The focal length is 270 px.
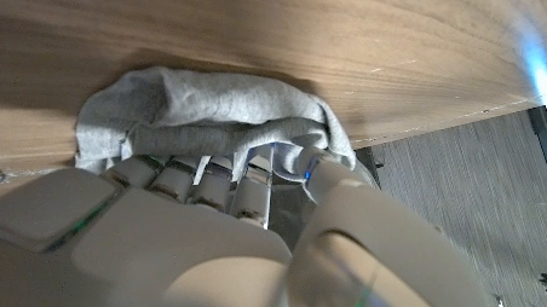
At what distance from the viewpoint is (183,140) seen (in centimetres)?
10.5

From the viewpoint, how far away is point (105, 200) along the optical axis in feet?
0.210

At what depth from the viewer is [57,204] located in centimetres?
5.7

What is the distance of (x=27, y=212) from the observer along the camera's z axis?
52 mm

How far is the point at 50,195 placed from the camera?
0.057 m

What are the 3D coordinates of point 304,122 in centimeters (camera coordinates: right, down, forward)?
(1.4, -1.4, 13.1)

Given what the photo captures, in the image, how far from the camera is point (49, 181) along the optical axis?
0.193ft

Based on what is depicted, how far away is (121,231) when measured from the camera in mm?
59

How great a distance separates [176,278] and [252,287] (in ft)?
0.054

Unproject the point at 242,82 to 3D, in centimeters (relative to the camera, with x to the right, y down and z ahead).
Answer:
(-1.3, -2.6, 10.4)

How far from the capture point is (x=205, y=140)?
109 millimetres

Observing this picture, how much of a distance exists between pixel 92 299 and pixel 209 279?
0.023m

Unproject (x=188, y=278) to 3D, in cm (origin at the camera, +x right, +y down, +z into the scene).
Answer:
(-1.9, 2.5, 5.7)

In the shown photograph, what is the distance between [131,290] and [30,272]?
0.063 ft

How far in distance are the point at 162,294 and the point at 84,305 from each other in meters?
0.014

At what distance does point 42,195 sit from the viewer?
5.6 cm

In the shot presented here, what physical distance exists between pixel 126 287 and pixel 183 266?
0.012m
